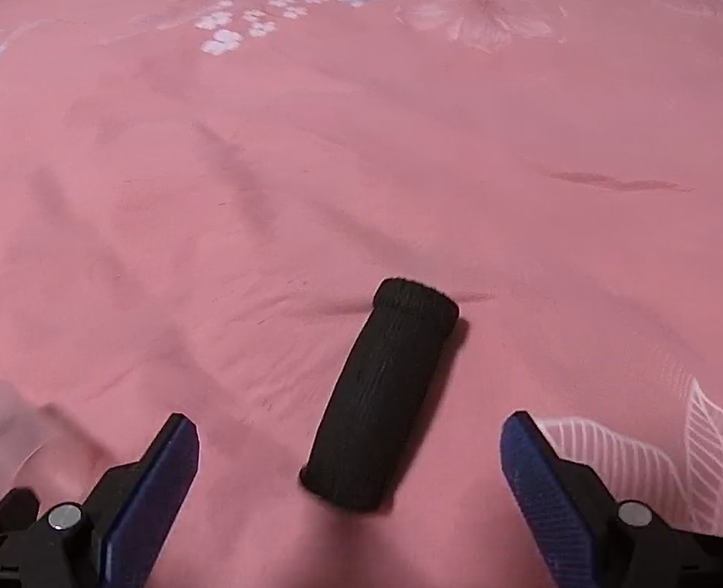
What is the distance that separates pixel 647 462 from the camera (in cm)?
14.7

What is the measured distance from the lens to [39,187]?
0.28 metres

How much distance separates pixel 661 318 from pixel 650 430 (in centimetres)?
5.3

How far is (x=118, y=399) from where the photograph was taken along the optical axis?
7.47 inches

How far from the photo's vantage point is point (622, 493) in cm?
14.2

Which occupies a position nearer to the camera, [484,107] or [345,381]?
[345,381]

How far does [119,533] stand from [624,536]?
9.2 cm

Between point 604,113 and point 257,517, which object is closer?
point 257,517

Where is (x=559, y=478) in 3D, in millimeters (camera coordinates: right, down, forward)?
(42, 38, 87)

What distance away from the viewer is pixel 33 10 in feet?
1.97

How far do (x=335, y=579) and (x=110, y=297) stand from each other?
0.573 feet

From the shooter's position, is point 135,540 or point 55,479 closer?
point 135,540

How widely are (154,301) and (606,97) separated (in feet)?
0.99

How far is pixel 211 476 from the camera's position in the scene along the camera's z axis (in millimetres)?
169

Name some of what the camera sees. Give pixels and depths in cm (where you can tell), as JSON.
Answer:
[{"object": "cup", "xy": [1, 436]}, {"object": "black knitted roll", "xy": [380, 394], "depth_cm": 15.8}]

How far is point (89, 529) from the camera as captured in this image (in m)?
0.07

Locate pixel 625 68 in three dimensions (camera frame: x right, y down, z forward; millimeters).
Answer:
(198, -169, 282)

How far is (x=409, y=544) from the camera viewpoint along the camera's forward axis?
0.15 metres
